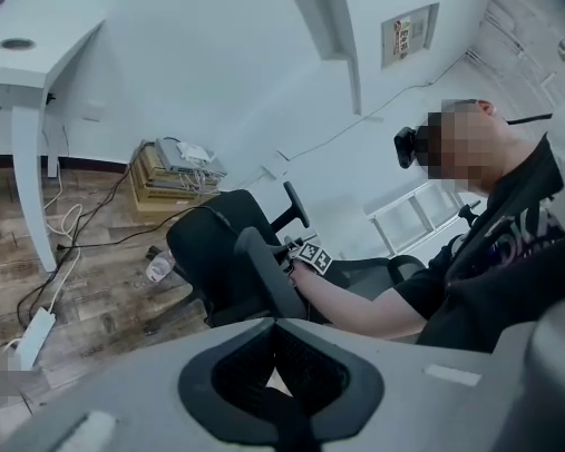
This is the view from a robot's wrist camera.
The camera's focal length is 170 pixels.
The distance of the surface at (204, 200) from the surface at (391, 275) is about 1.18 m.
Measured in 3D, the distance from the surface at (349, 223) to the surface at (357, 119) is 0.96 m.
Judging by eye, the surface at (349, 223) is 1.48 m from the camera.
